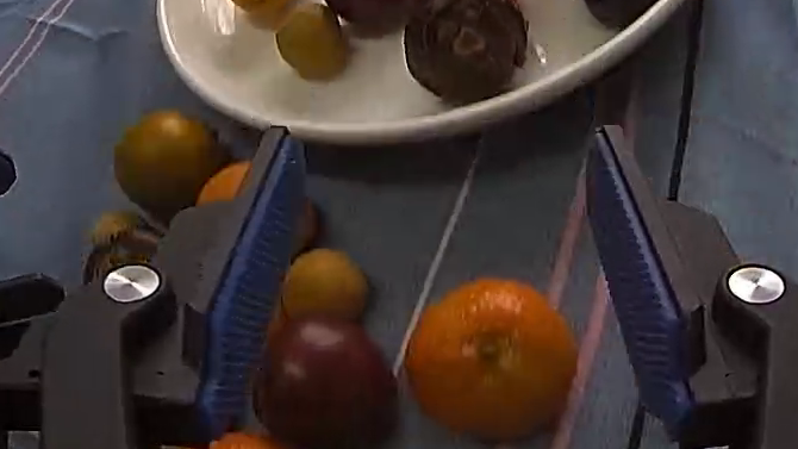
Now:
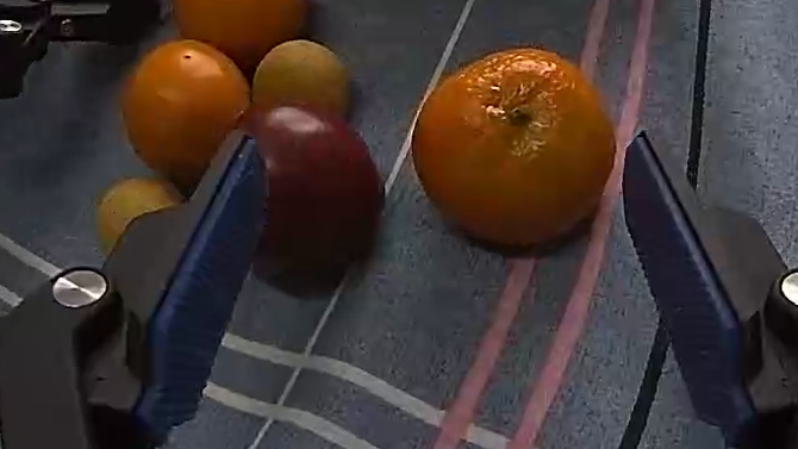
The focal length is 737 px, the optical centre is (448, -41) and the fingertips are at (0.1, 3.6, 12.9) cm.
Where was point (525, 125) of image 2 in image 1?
[495, 362]
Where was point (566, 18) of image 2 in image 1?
[547, 219]
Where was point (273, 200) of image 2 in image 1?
[300, 402]
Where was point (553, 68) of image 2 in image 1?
[523, 304]
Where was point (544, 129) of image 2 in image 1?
[513, 364]
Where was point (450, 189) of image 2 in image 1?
[438, 405]
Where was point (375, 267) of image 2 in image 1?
out of view
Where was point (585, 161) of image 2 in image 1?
[548, 385]
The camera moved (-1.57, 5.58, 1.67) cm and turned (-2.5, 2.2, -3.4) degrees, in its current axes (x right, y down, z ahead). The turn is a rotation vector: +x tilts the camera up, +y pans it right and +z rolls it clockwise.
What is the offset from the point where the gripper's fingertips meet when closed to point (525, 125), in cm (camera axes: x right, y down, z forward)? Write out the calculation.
Same point in image 1: (495, 362)
Lens distortion: too large to triangulate
Depth by eye ≈ 14.4 cm
Right of the camera = (x − centre x) × depth / focal length = (525 − 448) × 14.4 / 737 = 1.5 cm
Down from the camera = (y − centre y) × depth / focal length = (125 − (-41)) × 14.4 / 737 = 3.2 cm
Offset = (right, down, depth) − fingertips = (1.5, 3.2, 14.4) − (0.1, 3.6, 12.9) = (1.4, -0.4, 1.5) cm
Is that point where the fingertips would close? no
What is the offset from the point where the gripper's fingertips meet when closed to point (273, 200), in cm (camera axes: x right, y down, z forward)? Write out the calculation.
Same point in image 1: (300, 402)
Lens distortion: too large to triangulate
Depth by eye ≈ 14.2 cm
Right of the camera ≈ -3.6 cm
Down from the camera ≈ 4.9 cm
Offset = (right, down, depth) − fingertips = (-3.6, 4.9, 14.2) − (0.1, 3.6, 12.9) = (-3.7, 1.3, 1.3) cm
Is that point where the fingertips would close? maybe
